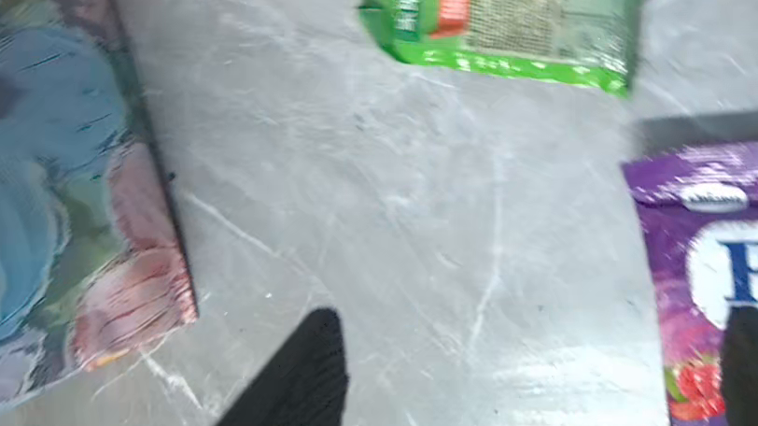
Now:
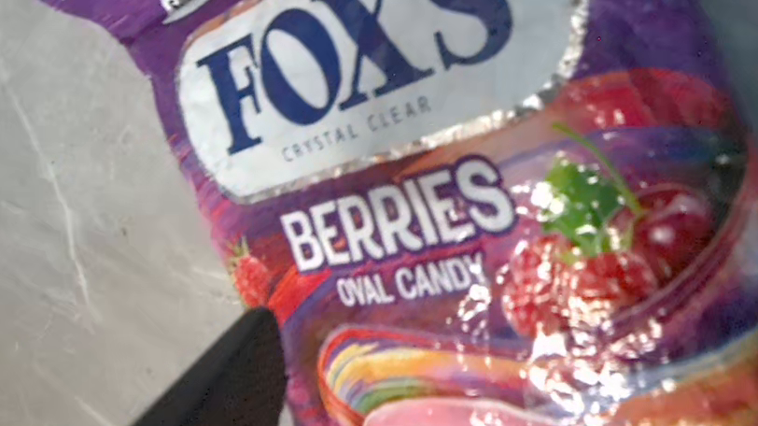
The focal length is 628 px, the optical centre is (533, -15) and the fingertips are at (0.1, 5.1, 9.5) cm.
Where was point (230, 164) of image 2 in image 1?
[725, 306]
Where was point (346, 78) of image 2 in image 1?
out of view
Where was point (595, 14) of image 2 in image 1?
out of view
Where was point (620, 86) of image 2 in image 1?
out of view
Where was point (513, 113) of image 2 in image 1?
out of view
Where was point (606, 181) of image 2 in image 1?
out of view
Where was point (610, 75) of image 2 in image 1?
out of view
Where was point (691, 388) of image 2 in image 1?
out of view
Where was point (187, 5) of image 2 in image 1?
[705, 204]
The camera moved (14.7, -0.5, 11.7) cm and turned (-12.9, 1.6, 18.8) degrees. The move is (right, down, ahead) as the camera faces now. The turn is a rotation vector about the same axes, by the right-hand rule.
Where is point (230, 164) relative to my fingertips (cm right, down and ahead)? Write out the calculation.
Same point in image 1: (725, 306)
Lens distortion: small
With the camera's turn undone = (725, 306) rotated by (12.9, -1.6, -18.8) degrees = (757, 76)
Parallax in x = 757 - 230 = 527 px
Pixels from centre = 757 - 533 = 224 px
Depth = (focal length * move right - pixels from centre * move ahead) / parallax = (628 * 14.7 - 224 * 11.7) / 527 = (9231.6 - 2620.8) / 527 = 6610.8 / 527 = 12.5 cm
Right of the camera ~ -6.0 cm
Down from the camera ~ 3.3 cm
Offset = (right, down, depth) - fingertips = (-6.0, 3.3, 12.5) - (0.1, 5.1, 9.5) = (-6.1, -1.8, 3.0) cm
Between the fingers? no
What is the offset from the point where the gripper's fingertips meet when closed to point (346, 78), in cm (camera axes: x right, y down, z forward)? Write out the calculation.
Same point in image 1: out of view, so can't triangulate
Depth by eye ~ 10.9 cm
Right of the camera = (x - centre x) * depth / focal length = (346 - 533) * 10.9 / 628 = -3.2 cm
Down from the camera = (y - centre y) * depth / focal length = (78 - (-15)) * 10.9 / 628 = 1.6 cm
Offset = (right, down, depth) - fingertips = (-3.2, 1.6, 10.9) - (0.1, 5.1, 9.5) = (-3.3, -3.5, 1.4) cm
Between the fingers? no
